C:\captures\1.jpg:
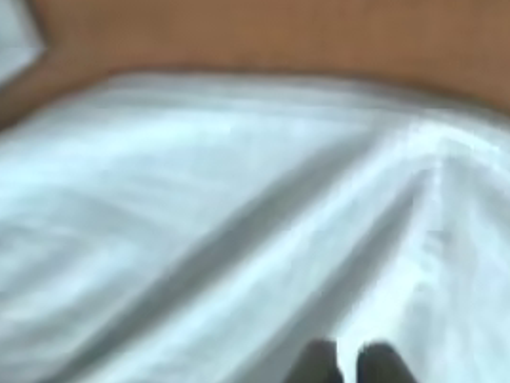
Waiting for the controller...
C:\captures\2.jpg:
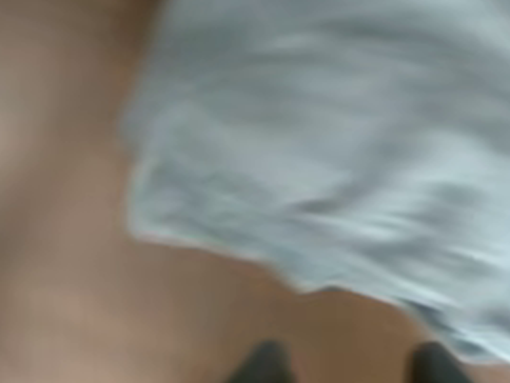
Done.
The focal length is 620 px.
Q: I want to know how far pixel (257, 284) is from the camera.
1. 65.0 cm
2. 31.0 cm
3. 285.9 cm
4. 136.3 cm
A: 2
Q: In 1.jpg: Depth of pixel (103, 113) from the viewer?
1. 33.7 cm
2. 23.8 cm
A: 2
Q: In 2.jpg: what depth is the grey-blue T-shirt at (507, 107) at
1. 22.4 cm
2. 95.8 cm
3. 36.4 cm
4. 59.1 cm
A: 1
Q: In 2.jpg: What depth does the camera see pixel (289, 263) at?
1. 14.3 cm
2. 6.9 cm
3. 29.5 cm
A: 3
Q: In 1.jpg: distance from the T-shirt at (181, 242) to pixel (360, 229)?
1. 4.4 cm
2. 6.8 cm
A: 2
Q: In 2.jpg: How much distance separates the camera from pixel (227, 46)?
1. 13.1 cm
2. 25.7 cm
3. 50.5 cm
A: 2
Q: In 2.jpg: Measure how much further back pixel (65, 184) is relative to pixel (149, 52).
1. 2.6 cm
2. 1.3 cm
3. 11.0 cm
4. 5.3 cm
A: 4
